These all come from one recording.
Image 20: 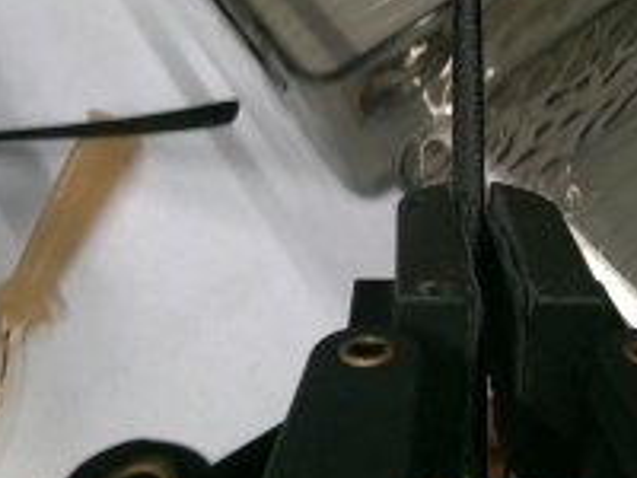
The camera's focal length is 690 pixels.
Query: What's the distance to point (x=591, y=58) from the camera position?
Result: It's about 0.188 m away.
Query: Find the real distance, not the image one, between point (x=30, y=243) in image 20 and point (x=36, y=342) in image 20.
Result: My estimate is 0.035 m.
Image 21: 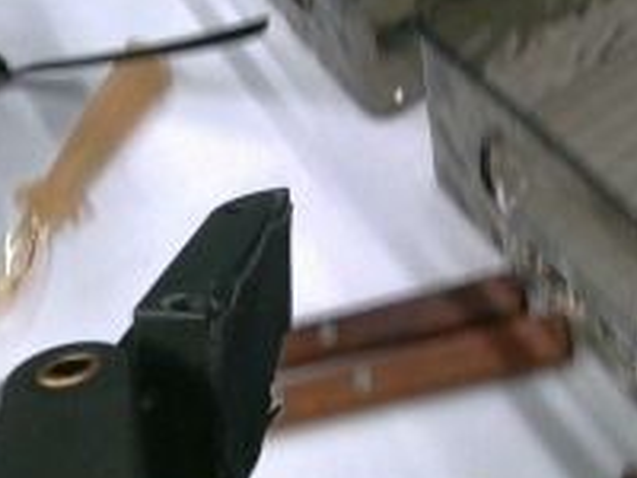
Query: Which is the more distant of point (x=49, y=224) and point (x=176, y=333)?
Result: Point (x=49, y=224) is farther.
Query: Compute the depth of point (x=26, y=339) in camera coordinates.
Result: That's 0.251 m.
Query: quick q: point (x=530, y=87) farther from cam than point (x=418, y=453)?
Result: Yes.
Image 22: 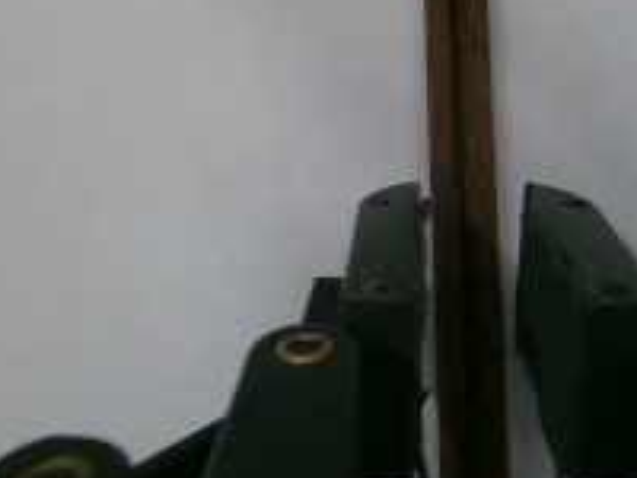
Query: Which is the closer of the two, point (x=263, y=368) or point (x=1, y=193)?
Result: Point (x=263, y=368).
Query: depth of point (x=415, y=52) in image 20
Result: Point (x=415, y=52) in image 20 sits about 0.185 m away.
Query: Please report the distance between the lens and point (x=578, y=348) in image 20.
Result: 0.073 m from the camera.
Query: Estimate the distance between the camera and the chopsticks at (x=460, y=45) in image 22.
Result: That's 0.118 m.
